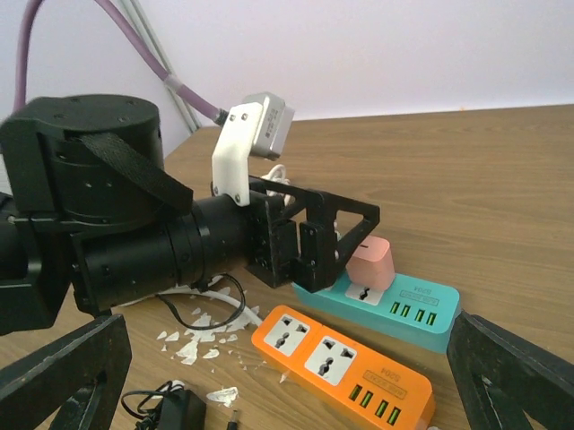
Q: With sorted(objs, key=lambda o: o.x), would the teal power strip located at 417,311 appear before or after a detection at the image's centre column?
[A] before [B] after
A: B
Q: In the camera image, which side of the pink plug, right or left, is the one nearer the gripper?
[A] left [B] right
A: A
